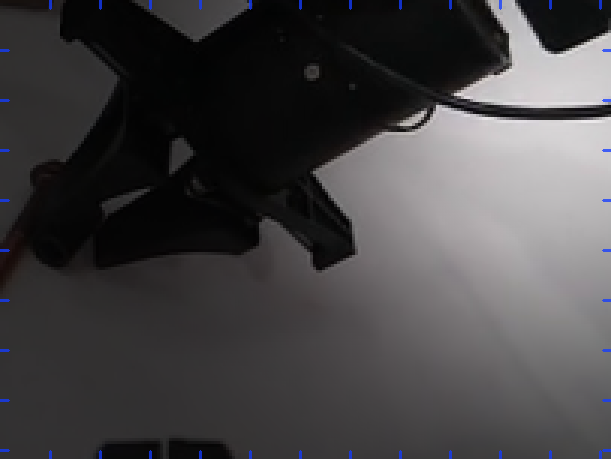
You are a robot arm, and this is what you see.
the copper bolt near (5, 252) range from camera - 43 centimeters
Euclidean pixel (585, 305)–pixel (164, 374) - 28 centimeters
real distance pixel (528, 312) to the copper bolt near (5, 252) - 30 centimeters
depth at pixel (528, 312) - 61 centimeters
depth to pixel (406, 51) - 36 centimeters
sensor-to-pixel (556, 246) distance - 66 centimeters
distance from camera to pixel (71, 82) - 52 centimeters
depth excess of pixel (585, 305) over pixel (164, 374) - 19 centimeters
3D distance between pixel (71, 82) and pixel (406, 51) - 21 centimeters
